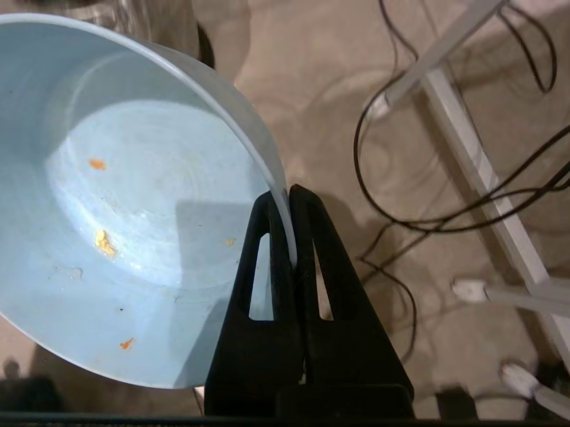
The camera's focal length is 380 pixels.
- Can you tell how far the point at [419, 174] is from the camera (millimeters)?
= 671
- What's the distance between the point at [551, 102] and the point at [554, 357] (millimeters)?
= 450
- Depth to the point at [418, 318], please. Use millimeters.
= 660
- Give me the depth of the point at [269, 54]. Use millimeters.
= 665
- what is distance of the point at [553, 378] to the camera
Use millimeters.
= 690
